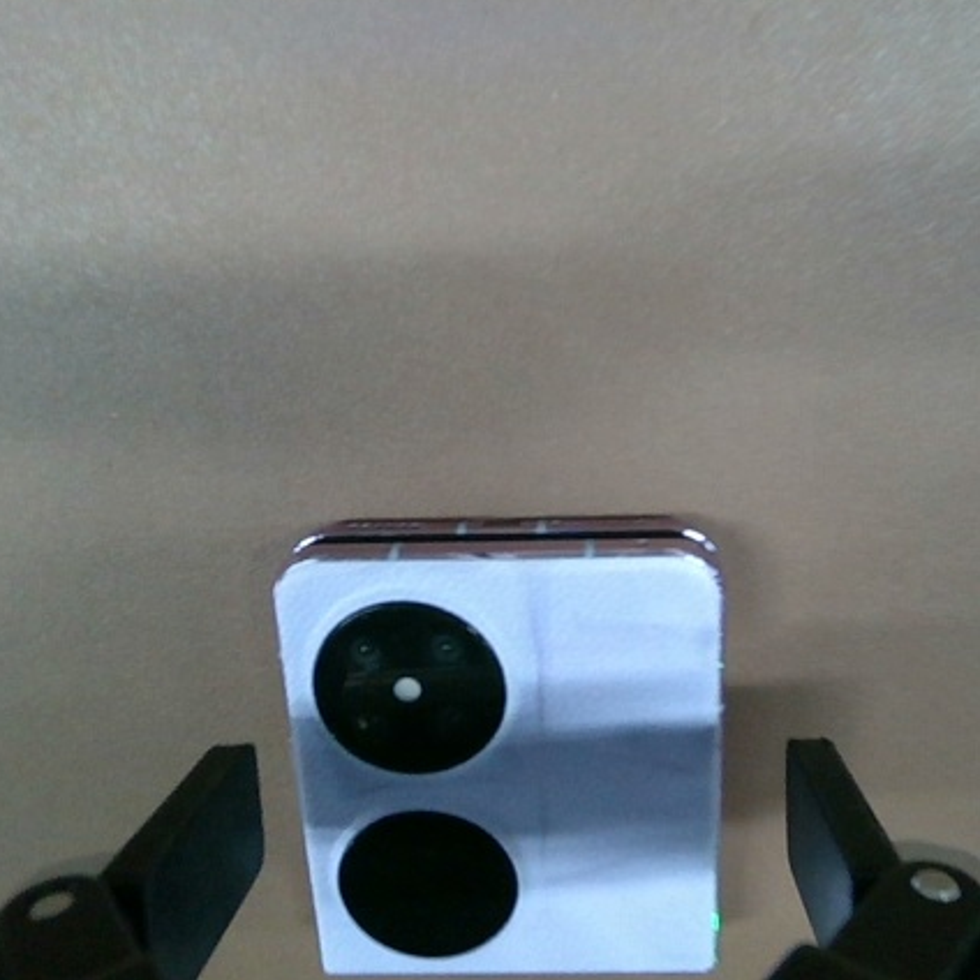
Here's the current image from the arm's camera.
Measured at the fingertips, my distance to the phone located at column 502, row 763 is 1.8 centimeters.
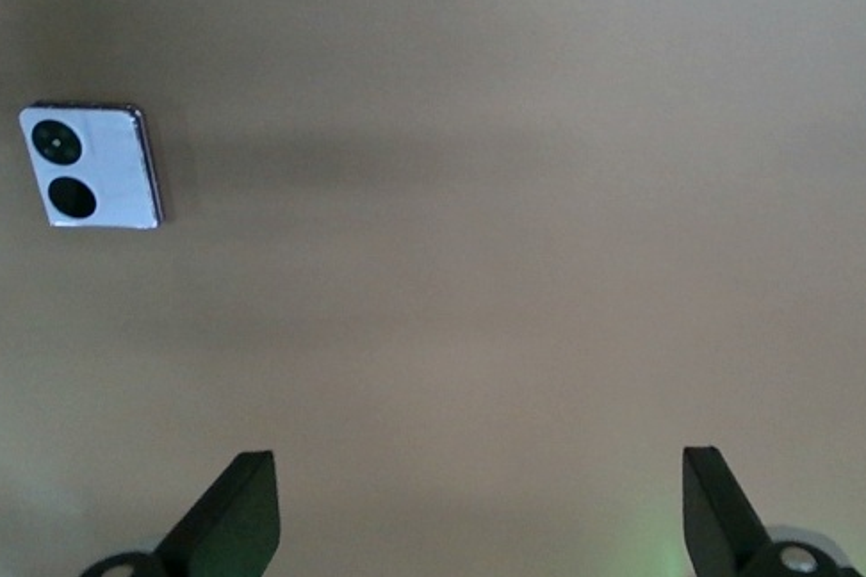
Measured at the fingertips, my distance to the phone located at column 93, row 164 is 40.7 centimeters.
